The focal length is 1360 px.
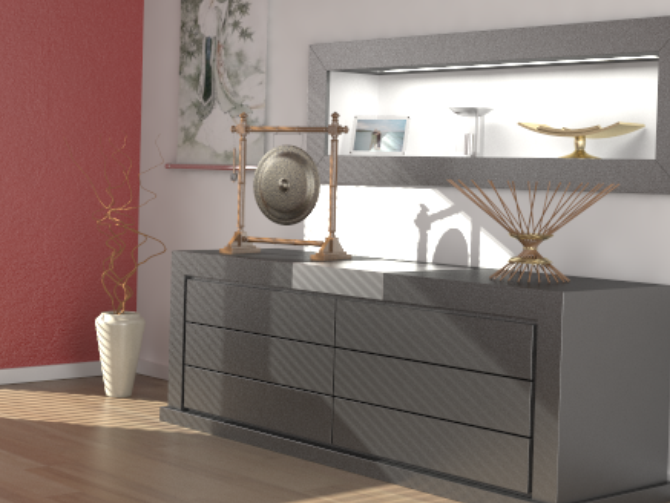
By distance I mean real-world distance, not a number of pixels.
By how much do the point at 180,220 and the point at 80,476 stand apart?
1.93 metres

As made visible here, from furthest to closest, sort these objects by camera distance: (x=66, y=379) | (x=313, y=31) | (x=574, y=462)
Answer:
(x=66, y=379) → (x=313, y=31) → (x=574, y=462)

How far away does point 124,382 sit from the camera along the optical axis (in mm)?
5257

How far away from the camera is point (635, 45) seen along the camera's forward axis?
13.2 ft

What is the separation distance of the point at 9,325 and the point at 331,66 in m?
1.73

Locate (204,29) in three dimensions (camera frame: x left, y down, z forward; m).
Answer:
(0.53, -0.91, 5.51)

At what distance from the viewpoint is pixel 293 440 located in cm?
431

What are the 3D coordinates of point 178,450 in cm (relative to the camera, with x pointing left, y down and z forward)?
(50, 63, 434)

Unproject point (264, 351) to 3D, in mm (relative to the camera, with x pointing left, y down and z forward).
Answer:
(231, 326, 4427)

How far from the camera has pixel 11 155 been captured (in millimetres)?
5443

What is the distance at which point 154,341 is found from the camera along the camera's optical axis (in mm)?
5830

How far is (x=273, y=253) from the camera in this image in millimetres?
4780

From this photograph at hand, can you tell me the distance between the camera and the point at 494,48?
440cm

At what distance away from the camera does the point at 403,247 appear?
4.74m

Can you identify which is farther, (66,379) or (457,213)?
(66,379)

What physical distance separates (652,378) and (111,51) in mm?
2895

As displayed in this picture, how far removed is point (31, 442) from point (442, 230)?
1.53 m

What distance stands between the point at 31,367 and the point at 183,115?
1214 mm

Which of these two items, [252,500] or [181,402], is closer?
[252,500]

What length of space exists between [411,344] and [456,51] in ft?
3.63

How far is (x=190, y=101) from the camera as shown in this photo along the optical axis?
18.3ft

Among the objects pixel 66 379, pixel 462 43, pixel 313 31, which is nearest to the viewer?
pixel 462 43

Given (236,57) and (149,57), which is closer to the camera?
(236,57)
